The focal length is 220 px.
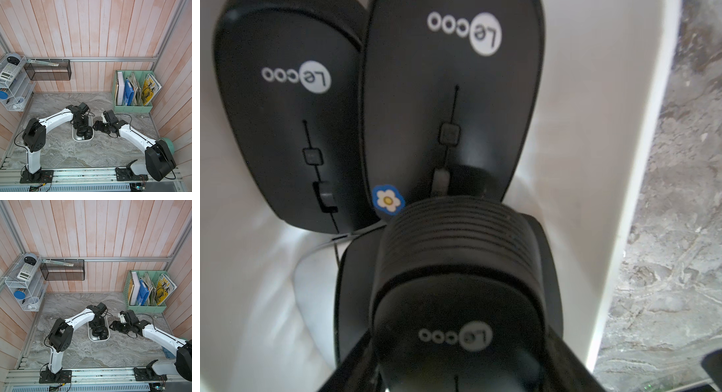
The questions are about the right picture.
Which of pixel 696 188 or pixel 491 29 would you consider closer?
pixel 491 29

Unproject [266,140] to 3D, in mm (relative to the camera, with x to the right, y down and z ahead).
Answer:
(-70, -19, 79)

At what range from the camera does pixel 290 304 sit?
0.365 feet

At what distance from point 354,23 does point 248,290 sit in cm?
10.4

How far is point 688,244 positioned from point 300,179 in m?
0.303

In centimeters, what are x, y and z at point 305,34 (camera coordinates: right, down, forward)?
(-5.0, -4.9, 7.2)

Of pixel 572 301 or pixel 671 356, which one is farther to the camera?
pixel 671 356

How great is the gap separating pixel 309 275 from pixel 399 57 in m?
0.115

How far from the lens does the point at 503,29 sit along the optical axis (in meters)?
0.063

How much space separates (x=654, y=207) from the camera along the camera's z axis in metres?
0.181

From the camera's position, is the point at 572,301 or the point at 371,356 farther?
the point at 572,301

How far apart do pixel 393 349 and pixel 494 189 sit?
0.058m

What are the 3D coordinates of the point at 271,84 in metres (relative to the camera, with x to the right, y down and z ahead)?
(-0.064, -0.035, 0.074)

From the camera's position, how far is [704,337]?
283 mm

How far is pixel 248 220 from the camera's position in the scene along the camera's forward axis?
0.289 ft

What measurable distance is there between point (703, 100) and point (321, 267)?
265 millimetres

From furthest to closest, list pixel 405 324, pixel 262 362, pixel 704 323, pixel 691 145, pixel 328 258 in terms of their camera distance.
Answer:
1. pixel 704 323
2. pixel 691 145
3. pixel 328 258
4. pixel 262 362
5. pixel 405 324

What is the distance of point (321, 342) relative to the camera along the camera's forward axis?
4.99 inches

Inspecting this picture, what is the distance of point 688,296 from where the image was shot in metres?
0.238

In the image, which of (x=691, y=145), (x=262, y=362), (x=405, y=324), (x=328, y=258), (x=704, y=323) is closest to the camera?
(x=405, y=324)

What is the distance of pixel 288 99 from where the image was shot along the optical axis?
7.6cm

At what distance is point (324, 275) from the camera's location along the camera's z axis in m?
0.121
